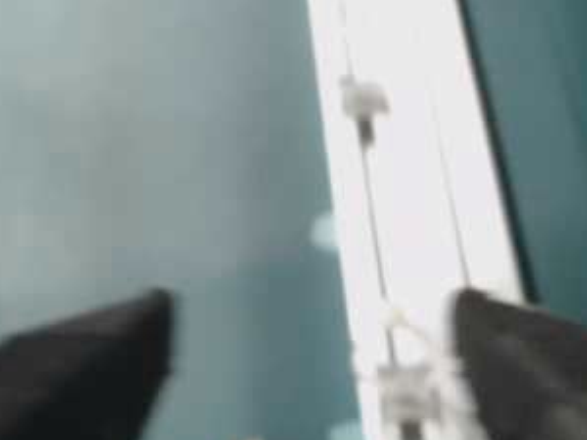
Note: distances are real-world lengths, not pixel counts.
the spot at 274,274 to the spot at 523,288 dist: 0.093m.
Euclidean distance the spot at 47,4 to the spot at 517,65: 0.217m.
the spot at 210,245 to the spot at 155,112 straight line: 0.077m.
